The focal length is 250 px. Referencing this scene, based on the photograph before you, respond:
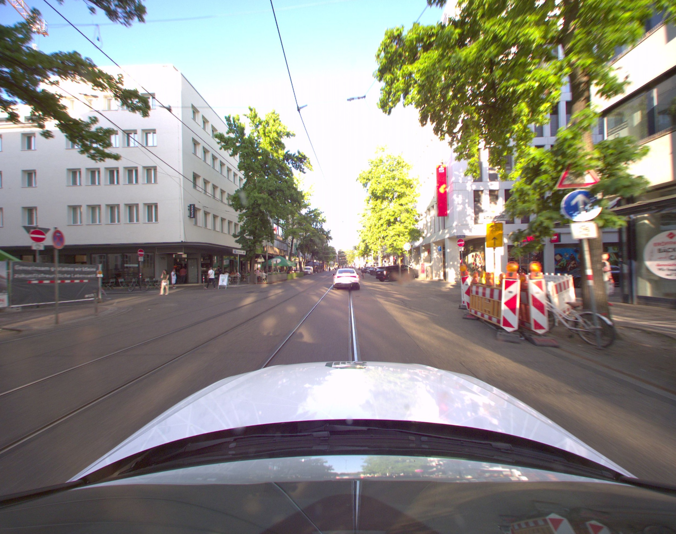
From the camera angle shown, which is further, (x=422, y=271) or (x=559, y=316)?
(x=422, y=271)

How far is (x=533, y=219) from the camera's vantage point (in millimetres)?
4676

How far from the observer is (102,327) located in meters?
7.26

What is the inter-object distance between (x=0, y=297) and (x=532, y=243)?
18.0 meters

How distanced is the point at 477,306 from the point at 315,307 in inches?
221

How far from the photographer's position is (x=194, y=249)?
23141 millimetres

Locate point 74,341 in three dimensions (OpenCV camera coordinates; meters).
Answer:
(-6.14, 1.71, 5.78)

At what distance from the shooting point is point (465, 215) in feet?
67.3

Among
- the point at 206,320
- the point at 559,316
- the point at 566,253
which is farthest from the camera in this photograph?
the point at 566,253

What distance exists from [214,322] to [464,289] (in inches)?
304

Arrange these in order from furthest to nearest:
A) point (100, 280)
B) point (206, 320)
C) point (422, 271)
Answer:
point (422, 271), point (100, 280), point (206, 320)

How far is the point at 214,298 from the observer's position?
44.8ft

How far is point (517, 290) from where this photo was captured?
5661 mm

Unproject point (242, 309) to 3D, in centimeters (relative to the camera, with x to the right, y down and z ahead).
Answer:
(-381, 167, 965)

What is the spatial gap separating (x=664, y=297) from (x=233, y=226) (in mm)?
32980

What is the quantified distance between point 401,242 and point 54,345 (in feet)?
78.0

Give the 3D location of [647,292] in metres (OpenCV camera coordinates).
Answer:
(11.74, 1.02, 9.73)

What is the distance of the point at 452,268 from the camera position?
72.1 feet

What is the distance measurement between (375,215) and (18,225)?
31.6 metres

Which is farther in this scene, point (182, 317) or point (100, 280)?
point (100, 280)

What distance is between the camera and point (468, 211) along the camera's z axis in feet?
67.3

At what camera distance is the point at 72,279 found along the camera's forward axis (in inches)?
481

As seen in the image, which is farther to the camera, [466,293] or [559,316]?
[466,293]
